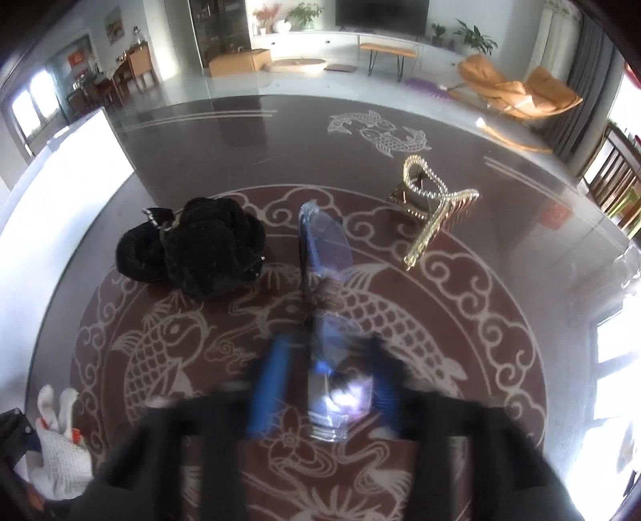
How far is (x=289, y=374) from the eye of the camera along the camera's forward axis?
126 mm

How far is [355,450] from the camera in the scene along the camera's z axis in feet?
0.35

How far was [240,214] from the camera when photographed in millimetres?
149

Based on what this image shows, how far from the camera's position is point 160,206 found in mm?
190

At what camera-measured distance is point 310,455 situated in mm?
104

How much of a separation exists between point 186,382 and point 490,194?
0.29 meters

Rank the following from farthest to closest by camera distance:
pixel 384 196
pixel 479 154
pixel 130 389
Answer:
pixel 479 154, pixel 384 196, pixel 130 389

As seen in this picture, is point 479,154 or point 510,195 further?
point 479,154

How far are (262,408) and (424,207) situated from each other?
0.15 metres

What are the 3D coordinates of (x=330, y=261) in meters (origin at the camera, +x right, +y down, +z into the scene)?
(0.003, -0.007, 0.139)

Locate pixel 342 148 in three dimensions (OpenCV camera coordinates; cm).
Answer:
(1.7, -12.3, 21.8)

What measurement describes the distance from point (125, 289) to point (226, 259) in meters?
0.11

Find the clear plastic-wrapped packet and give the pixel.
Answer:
[327,349]

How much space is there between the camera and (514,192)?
0.647 ft

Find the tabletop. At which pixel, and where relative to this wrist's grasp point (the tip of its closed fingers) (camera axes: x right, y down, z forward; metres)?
(224, 132), offset (-0.122, -0.209, 0.117)

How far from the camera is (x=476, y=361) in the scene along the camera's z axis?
0.409ft

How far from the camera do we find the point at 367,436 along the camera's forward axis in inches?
4.29

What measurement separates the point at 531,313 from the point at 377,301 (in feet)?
0.41

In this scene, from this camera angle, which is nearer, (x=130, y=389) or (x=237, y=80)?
(x=130, y=389)
